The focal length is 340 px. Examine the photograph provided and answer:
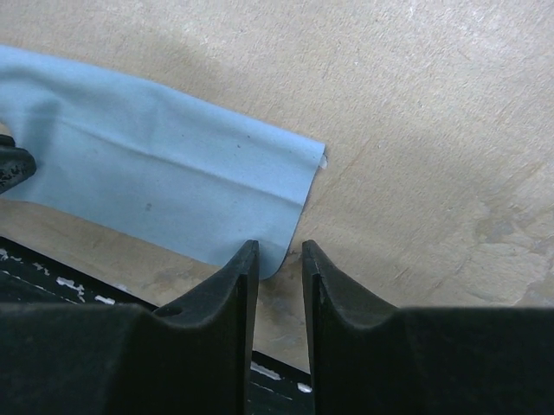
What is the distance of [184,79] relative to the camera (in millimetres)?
137

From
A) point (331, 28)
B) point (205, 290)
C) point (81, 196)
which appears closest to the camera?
point (205, 290)

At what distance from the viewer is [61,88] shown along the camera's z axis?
0.455 ft

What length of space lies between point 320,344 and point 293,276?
75 millimetres

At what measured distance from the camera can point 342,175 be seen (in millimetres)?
143

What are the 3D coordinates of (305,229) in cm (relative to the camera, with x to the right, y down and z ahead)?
(1.0, 0.8, 15.0)

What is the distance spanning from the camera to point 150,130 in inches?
5.60

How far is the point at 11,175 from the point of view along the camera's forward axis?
0.13 metres

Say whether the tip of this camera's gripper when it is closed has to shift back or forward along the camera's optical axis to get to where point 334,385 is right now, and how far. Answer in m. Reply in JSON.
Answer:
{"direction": "back", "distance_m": 0.083}

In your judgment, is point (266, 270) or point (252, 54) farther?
point (266, 270)

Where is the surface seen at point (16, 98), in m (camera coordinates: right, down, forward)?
(-0.109, -0.047, 0.137)

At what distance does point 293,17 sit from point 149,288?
13.4 centimetres

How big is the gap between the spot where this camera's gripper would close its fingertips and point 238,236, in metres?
0.02

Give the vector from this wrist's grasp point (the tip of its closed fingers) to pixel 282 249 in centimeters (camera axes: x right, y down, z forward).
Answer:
(0.1, 0.1, 0.3)

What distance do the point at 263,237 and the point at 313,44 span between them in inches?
3.21

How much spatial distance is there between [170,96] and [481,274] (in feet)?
0.51

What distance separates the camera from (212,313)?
7.1 cm

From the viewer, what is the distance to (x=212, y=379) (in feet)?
0.20

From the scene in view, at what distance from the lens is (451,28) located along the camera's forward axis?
128 mm

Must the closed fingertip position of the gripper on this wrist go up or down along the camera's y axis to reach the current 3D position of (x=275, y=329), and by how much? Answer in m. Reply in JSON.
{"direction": "down", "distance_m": 0.041}

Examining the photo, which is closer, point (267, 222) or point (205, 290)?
point (205, 290)

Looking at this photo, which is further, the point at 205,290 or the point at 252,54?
the point at 252,54

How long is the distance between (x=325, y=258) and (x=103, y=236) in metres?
0.10

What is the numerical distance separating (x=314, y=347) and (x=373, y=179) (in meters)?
0.08

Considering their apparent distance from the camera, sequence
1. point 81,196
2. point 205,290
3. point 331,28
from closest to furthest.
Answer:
point 205,290
point 331,28
point 81,196

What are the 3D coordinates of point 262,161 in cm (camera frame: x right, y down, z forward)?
(-0.8, -2.1, 14.3)

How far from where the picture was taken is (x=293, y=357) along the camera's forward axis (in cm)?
16.7
